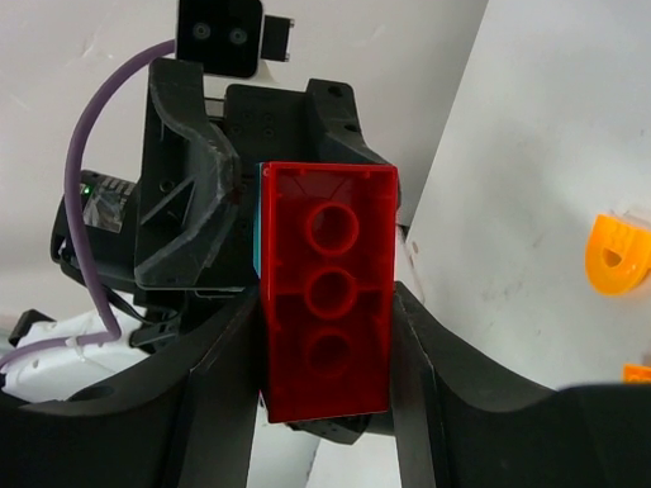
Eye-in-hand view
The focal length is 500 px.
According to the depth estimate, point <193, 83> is 0.213 m from the camera.
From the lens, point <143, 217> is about 0.196 m away.
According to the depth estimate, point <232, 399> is 0.097 m from the camera.
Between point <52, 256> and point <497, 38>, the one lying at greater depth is point <497, 38>.
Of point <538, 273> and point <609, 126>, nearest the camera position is point <609, 126>.
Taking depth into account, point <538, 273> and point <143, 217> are 0.263 m apart.
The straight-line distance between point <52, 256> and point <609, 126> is 0.339 m.
